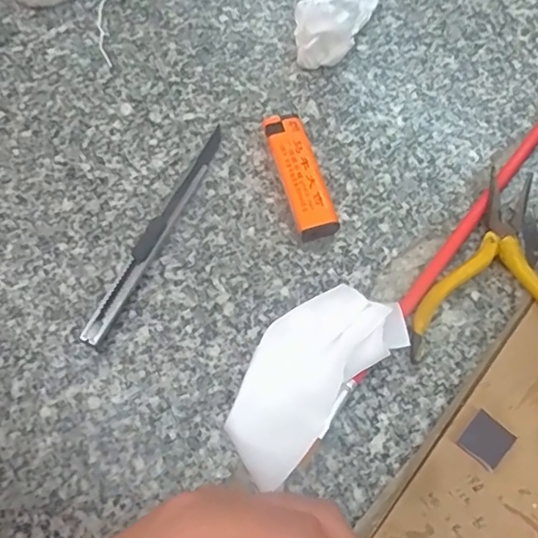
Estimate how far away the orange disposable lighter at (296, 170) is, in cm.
32.3
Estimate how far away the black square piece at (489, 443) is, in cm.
26.3
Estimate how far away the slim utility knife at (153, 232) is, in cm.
31.3
